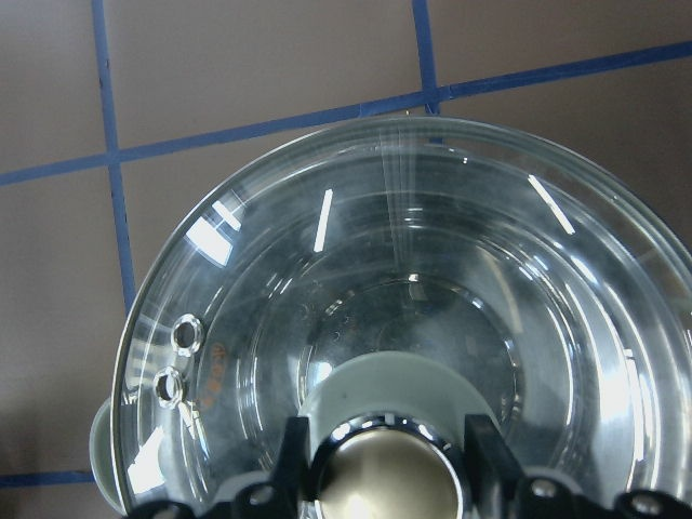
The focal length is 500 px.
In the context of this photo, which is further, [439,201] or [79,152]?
[79,152]

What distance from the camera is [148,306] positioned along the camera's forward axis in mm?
215

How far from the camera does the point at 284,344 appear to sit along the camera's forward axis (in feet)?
0.901

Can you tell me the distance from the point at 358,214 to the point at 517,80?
0.175m

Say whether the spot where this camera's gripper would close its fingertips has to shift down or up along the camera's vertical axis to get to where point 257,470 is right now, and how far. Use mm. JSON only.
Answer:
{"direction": "down", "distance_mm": 50}

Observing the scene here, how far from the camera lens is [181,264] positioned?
216 millimetres

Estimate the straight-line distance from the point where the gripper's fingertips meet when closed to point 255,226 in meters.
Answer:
0.114

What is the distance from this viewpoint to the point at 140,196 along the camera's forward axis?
1.243 ft

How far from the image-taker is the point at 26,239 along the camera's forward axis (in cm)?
39.3

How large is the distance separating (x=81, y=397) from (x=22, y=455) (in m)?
0.070

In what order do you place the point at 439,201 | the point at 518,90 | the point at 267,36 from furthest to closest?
1. the point at 267,36
2. the point at 518,90
3. the point at 439,201

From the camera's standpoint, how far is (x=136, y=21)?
0.384 m

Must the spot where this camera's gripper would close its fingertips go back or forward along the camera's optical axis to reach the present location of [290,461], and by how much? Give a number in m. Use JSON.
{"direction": "back", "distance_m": 0.033}

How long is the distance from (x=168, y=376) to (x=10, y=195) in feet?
0.910

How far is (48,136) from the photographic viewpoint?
393 millimetres

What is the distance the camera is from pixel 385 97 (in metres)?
0.352

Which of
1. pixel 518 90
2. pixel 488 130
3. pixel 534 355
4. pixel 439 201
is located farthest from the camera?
pixel 518 90

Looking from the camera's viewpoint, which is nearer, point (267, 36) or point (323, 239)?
point (323, 239)

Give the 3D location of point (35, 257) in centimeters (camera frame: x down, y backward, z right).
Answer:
(0.1, -39.1, -25.0)

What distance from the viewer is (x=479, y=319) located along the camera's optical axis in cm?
28.2

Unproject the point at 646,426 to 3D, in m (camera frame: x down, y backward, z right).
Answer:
(0.071, -0.206, 0.122)

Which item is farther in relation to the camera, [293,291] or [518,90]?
[518,90]

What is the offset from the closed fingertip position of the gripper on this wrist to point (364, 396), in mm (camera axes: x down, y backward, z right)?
(-15, -1, -7)

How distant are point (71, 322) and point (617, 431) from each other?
373 mm

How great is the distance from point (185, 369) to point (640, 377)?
7.79 inches

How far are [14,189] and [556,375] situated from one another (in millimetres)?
415

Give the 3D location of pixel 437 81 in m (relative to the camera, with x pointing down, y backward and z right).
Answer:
(-0.121, -0.346, 0.059)
